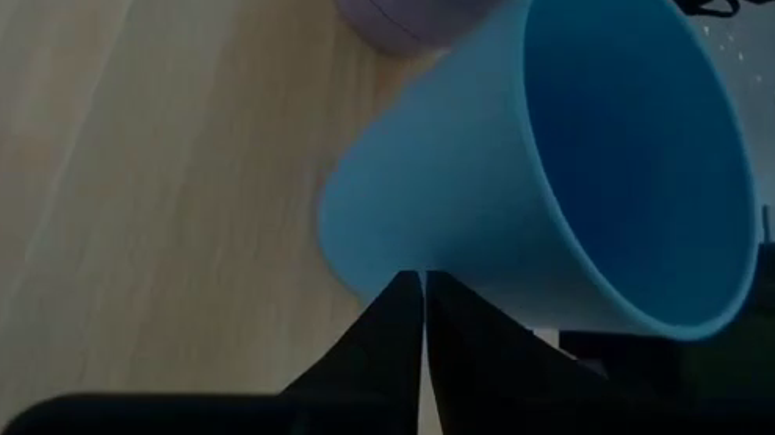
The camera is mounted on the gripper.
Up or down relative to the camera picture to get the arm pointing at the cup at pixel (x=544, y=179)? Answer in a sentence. To be aimed dead at the cup at pixel (x=544, y=179), I should move in my camera view up.
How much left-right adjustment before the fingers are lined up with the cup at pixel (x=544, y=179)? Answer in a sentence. For the fingers to line up with the cup at pixel (x=544, y=179), the hand should shift 0.018 m right.
